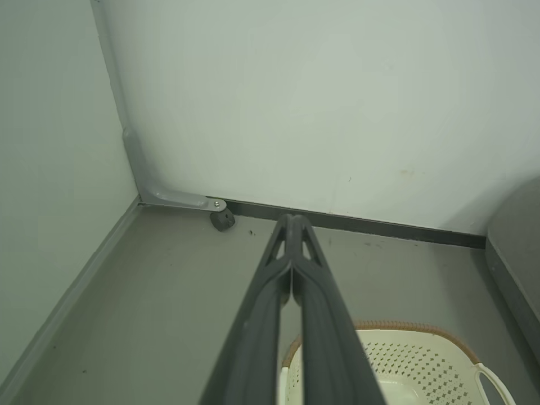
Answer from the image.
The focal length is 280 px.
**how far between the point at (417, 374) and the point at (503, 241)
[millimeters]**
392 millimetres

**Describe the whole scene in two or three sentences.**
A gripper reaches out over a gray floor, with a cream perforated basket with a tan rim near the bottom of the view. A plain white wall with a dark baseboard runs across the back, and a white panel on a gray metal frame with a caster wheel stands at the left. Part of a gray rounded object is visible at the right edge.

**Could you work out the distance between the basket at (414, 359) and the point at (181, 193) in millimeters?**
616 millimetres

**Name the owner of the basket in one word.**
Unknown

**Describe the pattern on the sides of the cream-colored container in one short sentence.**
It is covered with rows of small holes.

